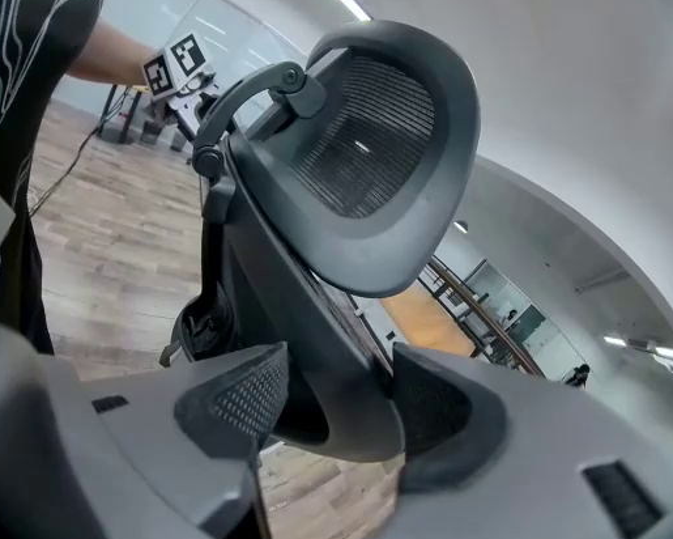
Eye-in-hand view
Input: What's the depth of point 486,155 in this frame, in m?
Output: Around 1.596 meters
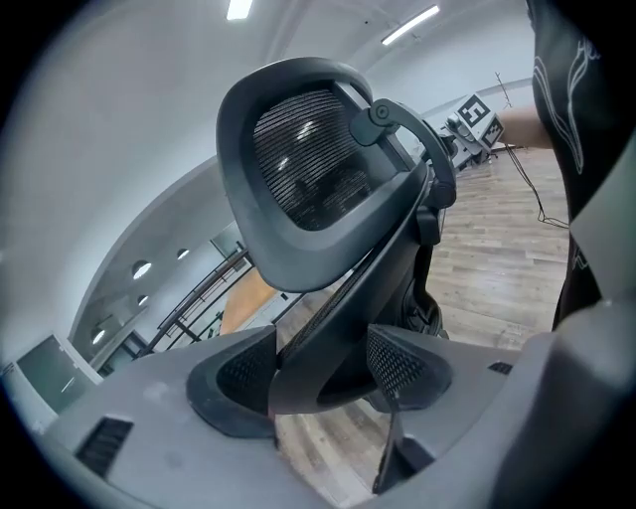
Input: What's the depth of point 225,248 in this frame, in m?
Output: Around 7.220 meters
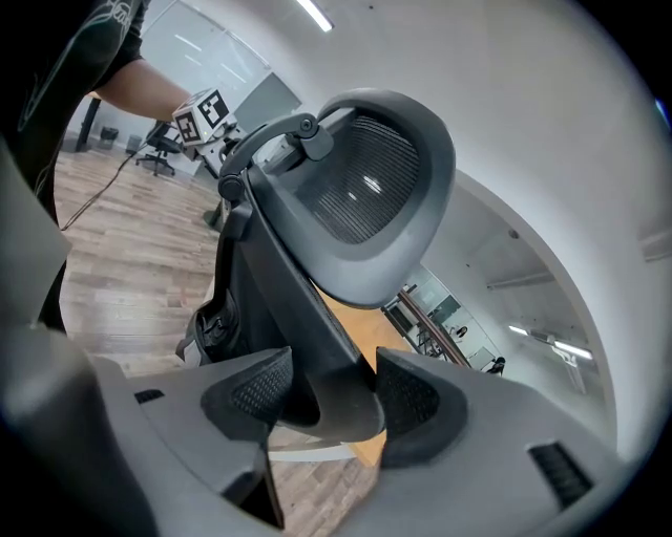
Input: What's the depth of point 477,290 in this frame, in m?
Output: Around 4.587 meters
